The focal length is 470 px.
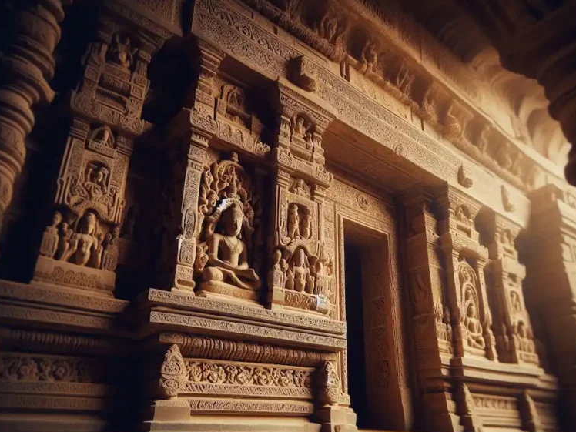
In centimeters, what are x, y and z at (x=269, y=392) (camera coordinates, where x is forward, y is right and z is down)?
(309, -12, 117)

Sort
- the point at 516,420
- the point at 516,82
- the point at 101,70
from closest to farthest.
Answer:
the point at 101,70 → the point at 516,420 → the point at 516,82

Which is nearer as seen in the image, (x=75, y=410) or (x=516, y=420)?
(x=75, y=410)

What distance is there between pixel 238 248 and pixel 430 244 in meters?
2.88

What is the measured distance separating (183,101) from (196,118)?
411 millimetres

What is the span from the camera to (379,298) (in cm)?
537

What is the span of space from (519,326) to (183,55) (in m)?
5.11

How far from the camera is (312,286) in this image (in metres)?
3.63

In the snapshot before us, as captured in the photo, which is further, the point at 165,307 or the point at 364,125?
the point at 364,125

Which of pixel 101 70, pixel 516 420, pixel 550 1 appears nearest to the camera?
pixel 550 1

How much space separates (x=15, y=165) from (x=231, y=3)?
90.3 inches

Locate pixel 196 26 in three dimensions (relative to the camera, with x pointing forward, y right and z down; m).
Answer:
(3.57, -0.70, -1.46)

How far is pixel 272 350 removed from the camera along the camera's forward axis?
3.13 meters

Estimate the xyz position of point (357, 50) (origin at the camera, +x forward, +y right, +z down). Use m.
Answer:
(5.18, 0.77, -1.84)

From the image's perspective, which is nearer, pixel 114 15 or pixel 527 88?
pixel 114 15

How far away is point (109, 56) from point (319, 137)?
6.16 ft

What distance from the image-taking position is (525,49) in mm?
2494

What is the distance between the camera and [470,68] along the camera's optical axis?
6464mm

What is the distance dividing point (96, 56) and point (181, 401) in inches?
90.6

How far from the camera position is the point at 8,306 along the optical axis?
92.1 inches

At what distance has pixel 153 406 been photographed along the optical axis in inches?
100.0

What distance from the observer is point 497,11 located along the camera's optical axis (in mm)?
2579

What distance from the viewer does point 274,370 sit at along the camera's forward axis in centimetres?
319
